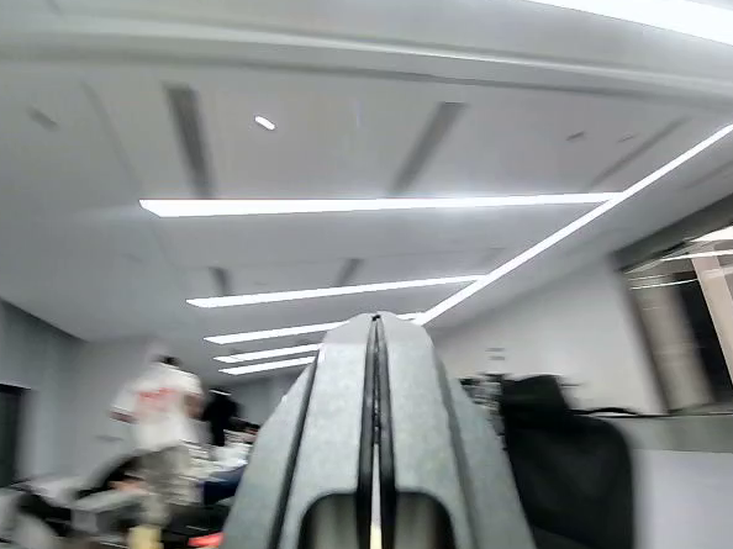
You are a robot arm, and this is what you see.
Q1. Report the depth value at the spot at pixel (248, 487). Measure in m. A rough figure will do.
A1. 0.06 meters

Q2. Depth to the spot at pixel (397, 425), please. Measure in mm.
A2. 60 millimeters

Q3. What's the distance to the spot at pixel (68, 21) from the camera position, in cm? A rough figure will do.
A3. 150 centimeters

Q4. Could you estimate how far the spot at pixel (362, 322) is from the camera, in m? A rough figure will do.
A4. 0.08 meters

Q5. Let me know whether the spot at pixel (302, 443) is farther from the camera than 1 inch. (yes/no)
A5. Yes

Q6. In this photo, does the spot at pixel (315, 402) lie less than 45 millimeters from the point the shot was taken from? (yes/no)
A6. No

